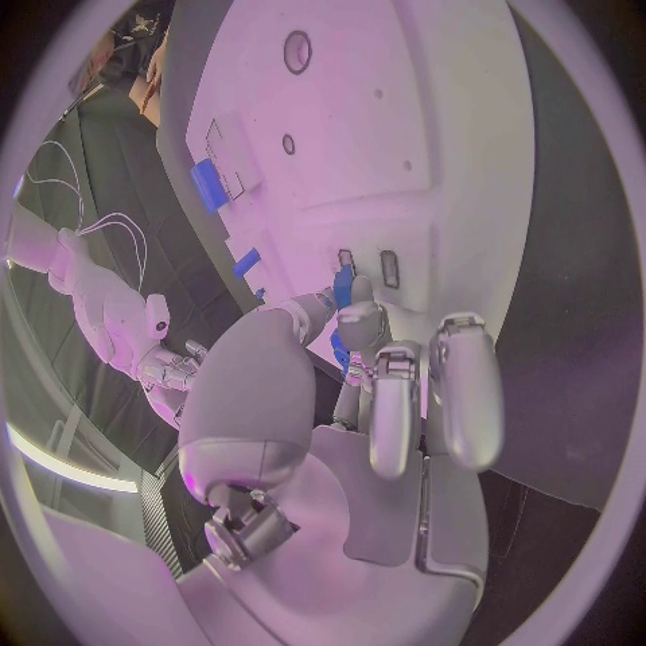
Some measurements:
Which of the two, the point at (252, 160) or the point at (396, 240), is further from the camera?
The point at (252, 160).
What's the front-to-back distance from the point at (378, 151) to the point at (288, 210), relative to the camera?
7.9 centimetres.
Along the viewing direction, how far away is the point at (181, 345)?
91.7 centimetres.
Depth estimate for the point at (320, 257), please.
15.9 centimetres.
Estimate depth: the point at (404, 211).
9.1 centimetres.
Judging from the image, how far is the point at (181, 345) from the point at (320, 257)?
118.6 centimetres.
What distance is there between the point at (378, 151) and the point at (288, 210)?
10.0 centimetres.
